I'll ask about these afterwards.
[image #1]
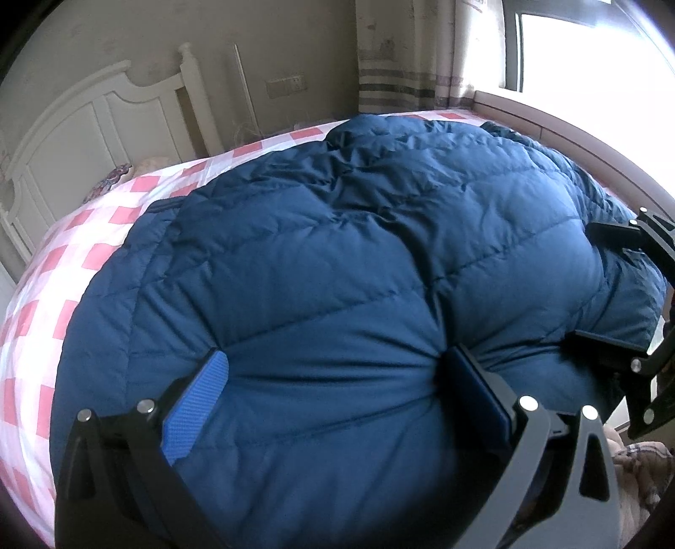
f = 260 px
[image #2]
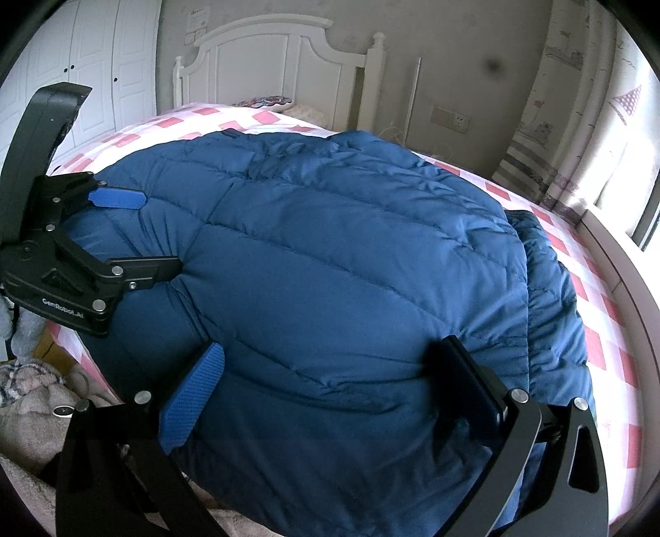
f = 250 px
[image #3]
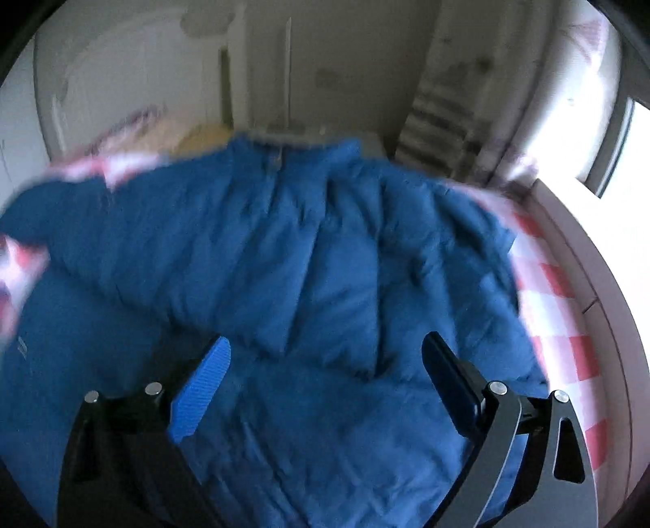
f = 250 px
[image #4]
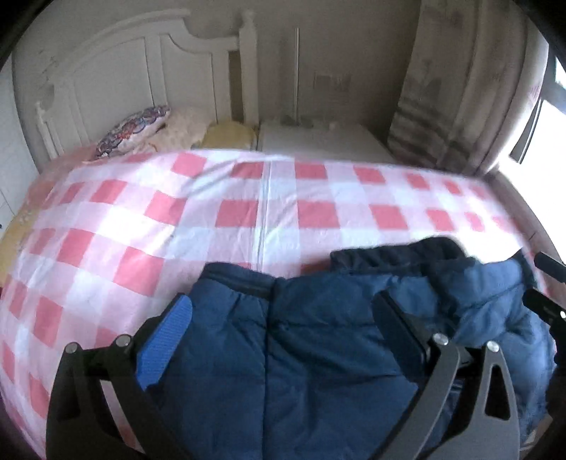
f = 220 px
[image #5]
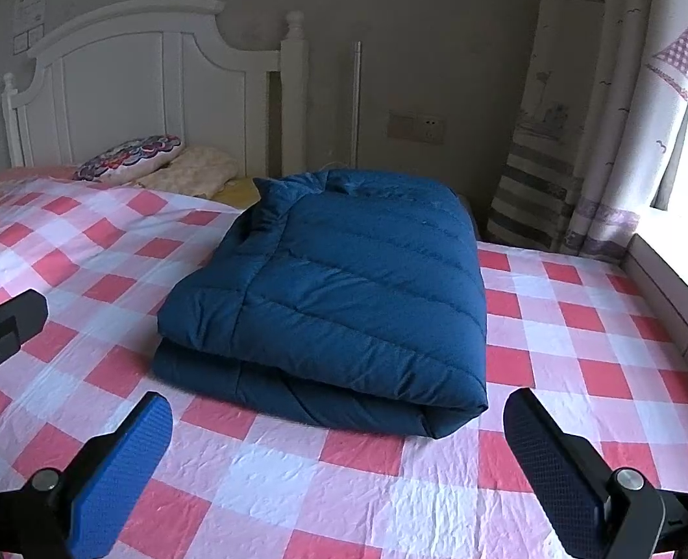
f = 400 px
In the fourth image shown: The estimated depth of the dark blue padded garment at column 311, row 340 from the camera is 155 mm.
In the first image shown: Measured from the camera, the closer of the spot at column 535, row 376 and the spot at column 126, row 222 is the spot at column 535, row 376.
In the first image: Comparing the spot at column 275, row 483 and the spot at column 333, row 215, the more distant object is the spot at column 333, row 215.
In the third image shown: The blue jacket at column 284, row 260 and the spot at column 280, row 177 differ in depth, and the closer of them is the blue jacket at column 284, row 260.
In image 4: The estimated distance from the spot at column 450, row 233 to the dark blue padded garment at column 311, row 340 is 322 mm.
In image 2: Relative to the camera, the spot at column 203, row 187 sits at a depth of 188 mm.
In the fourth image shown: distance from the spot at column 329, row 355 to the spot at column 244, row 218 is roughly 219 mm
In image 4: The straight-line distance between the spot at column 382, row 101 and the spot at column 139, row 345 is 1277 mm.
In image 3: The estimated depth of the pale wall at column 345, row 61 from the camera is 723 mm.
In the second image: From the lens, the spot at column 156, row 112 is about 1572 mm away.
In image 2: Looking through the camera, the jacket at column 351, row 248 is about 136 mm away.
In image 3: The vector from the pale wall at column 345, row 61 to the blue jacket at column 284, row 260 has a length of 974 mm.
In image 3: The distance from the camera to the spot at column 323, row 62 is 732 mm.
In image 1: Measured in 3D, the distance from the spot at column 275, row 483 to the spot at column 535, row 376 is 131 mm.
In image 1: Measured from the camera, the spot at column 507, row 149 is 179 mm away.
